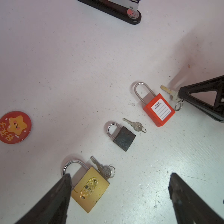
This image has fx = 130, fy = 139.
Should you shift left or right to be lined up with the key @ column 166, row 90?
right
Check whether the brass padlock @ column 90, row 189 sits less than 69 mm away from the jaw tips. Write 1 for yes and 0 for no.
0
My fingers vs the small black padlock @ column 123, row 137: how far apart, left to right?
right 7 mm
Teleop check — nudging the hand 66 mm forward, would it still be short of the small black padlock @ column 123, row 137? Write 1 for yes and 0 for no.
1
